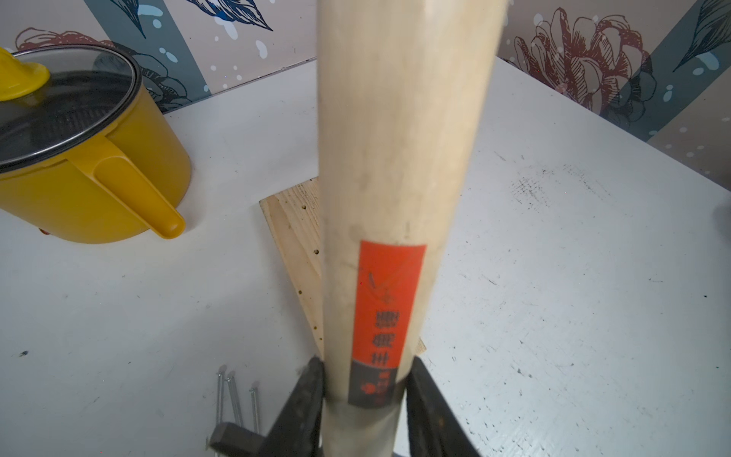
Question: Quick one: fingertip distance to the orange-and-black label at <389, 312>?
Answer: 4.3 centimeters.

